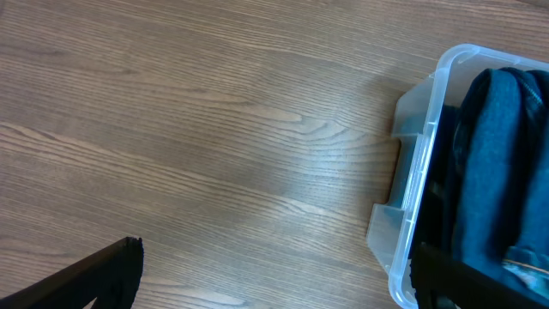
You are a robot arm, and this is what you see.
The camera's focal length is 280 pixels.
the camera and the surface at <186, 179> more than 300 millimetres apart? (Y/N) Y
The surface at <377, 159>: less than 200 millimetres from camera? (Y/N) N
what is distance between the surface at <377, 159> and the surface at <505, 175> 166 millimetres
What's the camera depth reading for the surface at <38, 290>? 60 millimetres
